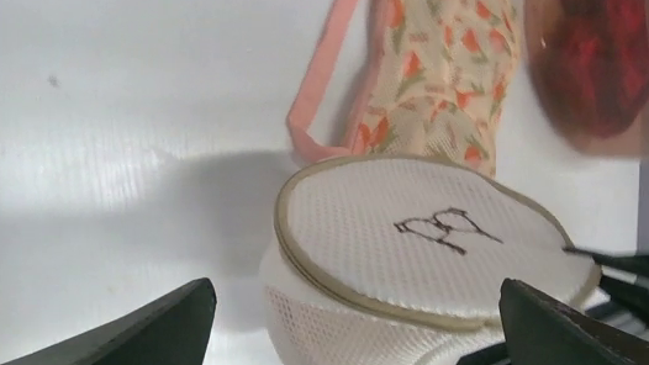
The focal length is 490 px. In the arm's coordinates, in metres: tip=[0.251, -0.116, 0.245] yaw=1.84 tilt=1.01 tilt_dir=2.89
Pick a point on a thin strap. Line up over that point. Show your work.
Thin strap: at (310, 96)
Spot straight below the gripper: (149, 243)
Offset right in the picture ≈ 0.127 m
Offset up in the picture ≈ 0.115 m
Picture right, in the arm's axes = (cos(yaw), sin(yaw)) = (cos(1.84), sin(1.84)) = (-0.266, 0.964)
Picture up, in the arm's axes = (-sin(yaw), cos(yaw)) = (-0.964, -0.266)
Move = offset right · picture right + offset up · picture up = 0.127 · (-0.266, 0.964) + 0.115 · (-0.964, -0.266) = (-0.145, 0.092) m
Goal = tip + move = (0.251, -0.116) + (-0.145, 0.092) = (0.106, -0.024) m
Length of the move = √((-0.145)² + 0.092²) = 0.172 m
Lined up already (within 0.02 m)? 0.172 ≥ 0.02, so no
